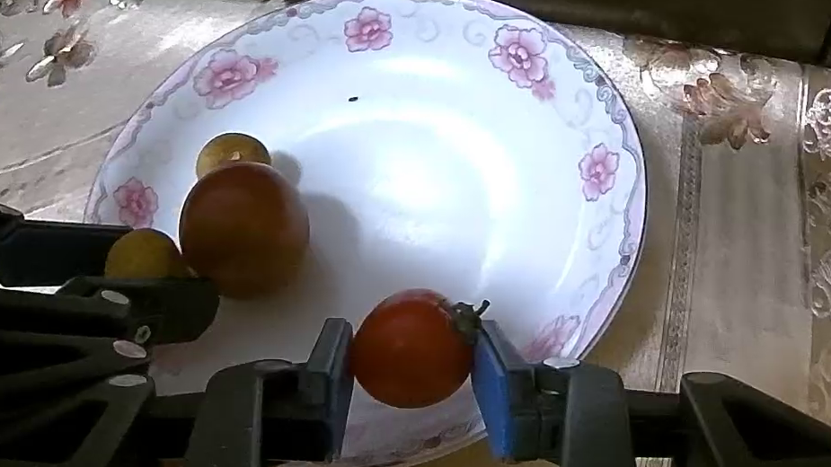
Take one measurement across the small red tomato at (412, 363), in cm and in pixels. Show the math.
Physical size ≈ 2.4 cm
Edge pixels: (381, 302), (434, 404)
Apparent size = √((434 - 381)² + (404 - 302)²) = 115 px
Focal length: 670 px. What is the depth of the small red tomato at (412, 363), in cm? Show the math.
Depth = focal length · physical size / apparent size = 670 · 2.4 / 115 = 14.0 cm
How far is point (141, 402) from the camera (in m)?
0.080
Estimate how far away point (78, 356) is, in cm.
10.8
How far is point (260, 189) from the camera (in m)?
0.192
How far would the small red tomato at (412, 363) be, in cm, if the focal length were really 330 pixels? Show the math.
Depth = focal length · physical size / apparent size = 330 · 2.4 / 115 = 6.9 cm
